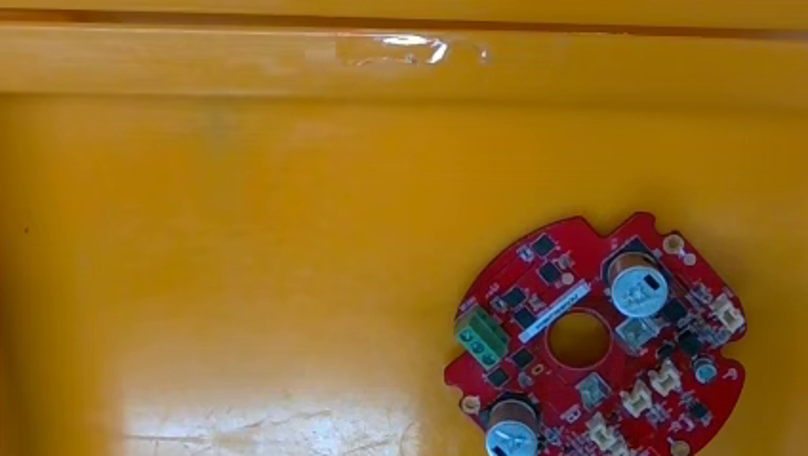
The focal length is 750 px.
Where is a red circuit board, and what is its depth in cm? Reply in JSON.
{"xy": [618, 418], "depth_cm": 24.0}
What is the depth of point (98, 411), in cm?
26.2
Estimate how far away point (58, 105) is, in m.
0.23
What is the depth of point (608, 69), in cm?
15.5
